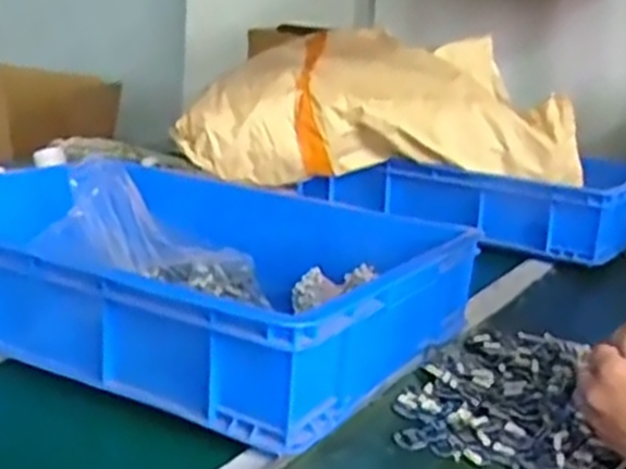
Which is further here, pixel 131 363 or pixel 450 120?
pixel 450 120

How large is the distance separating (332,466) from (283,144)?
770 mm

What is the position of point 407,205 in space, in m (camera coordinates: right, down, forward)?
(0.163, -0.051, 1.444)

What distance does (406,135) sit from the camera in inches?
53.40

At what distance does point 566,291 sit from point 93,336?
83.2 centimetres

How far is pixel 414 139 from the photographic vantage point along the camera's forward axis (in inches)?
53.58

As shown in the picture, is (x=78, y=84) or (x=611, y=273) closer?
(x=611, y=273)

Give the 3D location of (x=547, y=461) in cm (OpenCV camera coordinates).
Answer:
(19.7, 19.1, 70.3)

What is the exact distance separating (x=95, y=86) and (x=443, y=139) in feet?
4.367

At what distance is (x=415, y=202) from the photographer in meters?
1.434

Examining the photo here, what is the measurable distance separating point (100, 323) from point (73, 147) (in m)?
1.052

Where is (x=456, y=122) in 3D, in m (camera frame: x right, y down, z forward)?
(0.236, -0.184, 1.369)

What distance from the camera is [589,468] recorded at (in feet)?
2.246

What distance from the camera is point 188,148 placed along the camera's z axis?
53.03 inches

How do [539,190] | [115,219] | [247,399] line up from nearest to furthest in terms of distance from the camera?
[247,399] < [115,219] < [539,190]

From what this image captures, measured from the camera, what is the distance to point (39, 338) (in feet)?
2.616

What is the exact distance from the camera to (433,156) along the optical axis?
1380mm

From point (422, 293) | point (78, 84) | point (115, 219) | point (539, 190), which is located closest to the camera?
point (422, 293)

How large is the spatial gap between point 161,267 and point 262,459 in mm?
308

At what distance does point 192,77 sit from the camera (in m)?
2.659

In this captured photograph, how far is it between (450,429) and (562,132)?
778 mm

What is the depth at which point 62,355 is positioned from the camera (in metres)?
0.782
